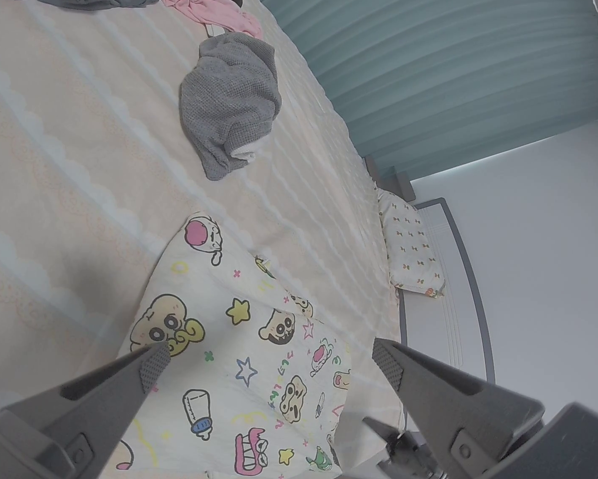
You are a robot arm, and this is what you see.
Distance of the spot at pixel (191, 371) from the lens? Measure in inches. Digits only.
4.6
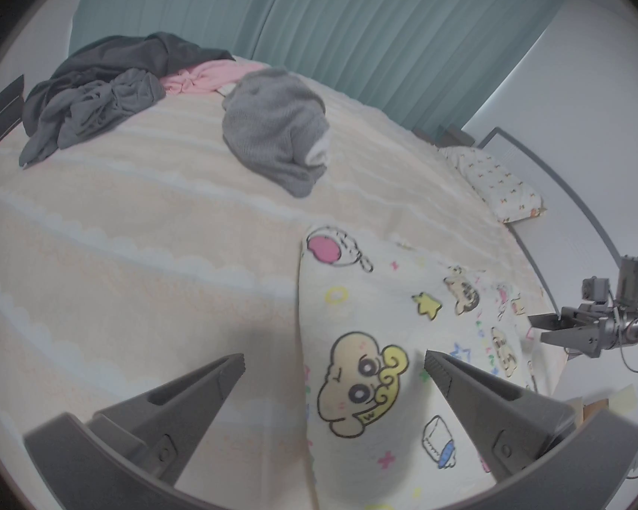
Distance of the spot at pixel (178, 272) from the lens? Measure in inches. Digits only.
4.3
